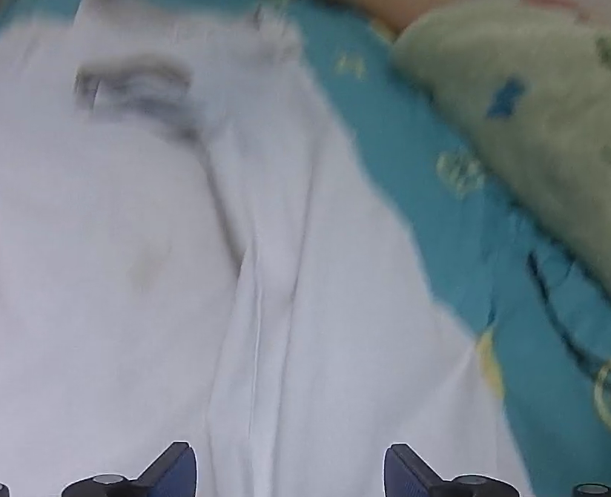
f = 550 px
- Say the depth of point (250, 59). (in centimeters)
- About 55 cm.
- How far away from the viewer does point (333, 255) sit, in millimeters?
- About 359 mm.
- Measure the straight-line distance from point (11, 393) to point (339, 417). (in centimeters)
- About 17 cm.
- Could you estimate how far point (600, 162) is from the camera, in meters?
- About 0.47 m.
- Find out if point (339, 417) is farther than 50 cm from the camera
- Nope.
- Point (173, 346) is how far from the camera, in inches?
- About 11 in.
